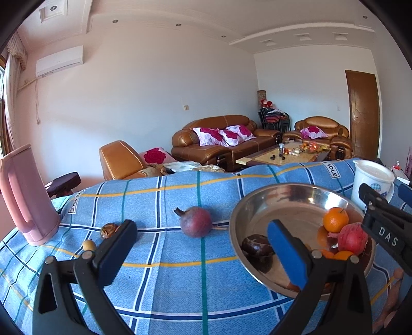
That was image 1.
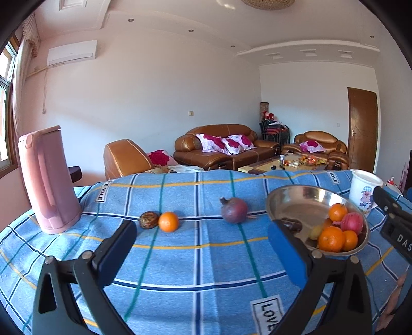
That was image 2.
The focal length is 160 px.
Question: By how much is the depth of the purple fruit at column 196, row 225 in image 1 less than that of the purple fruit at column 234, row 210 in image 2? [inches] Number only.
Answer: 2.0

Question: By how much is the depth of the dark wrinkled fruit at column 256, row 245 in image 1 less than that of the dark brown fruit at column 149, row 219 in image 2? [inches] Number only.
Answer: 4.6

